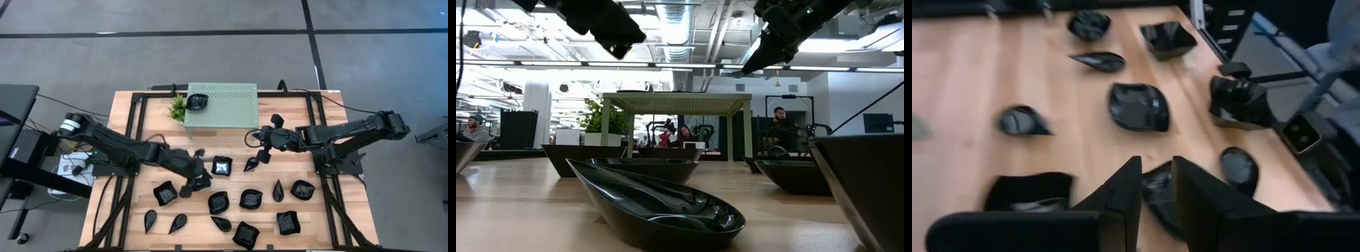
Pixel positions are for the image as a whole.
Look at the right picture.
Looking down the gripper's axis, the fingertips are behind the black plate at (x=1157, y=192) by 113 millimetres.
